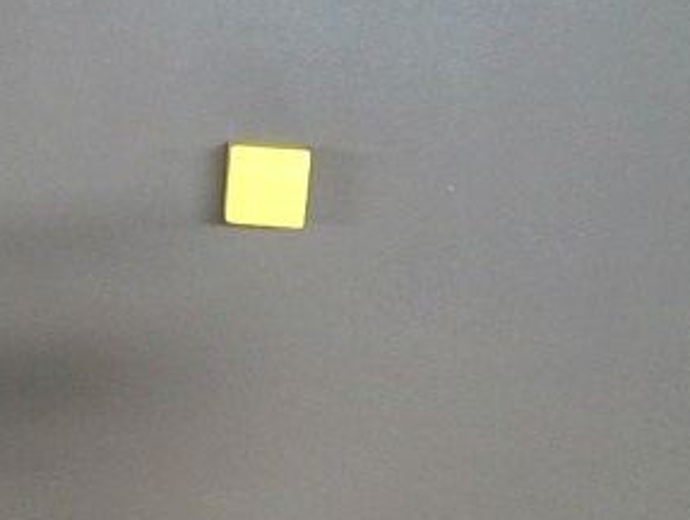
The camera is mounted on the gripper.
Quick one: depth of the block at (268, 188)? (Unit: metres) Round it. I'd estimate 0.58 m.
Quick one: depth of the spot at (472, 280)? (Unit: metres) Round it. I'd estimate 0.66 m.
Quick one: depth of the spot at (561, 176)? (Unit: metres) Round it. I'd estimate 0.65 m.
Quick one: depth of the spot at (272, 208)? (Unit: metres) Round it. I'd estimate 0.58 m.
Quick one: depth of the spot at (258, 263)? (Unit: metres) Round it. I'd estimate 0.63 m.
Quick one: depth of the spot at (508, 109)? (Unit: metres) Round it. I'd estimate 0.64 m.
